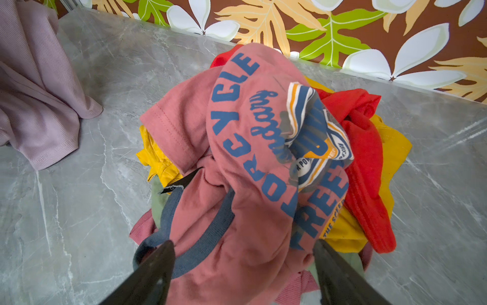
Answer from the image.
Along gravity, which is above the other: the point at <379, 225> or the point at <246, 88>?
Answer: point at <246, 88>
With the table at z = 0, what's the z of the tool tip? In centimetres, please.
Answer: 16.9
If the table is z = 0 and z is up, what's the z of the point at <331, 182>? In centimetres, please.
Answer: 11.7
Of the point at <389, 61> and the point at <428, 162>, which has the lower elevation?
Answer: point at <428, 162>
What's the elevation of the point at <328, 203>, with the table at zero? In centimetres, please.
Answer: 11.6
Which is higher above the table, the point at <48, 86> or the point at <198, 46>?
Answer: point at <48, 86>
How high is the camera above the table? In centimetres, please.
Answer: 27.6
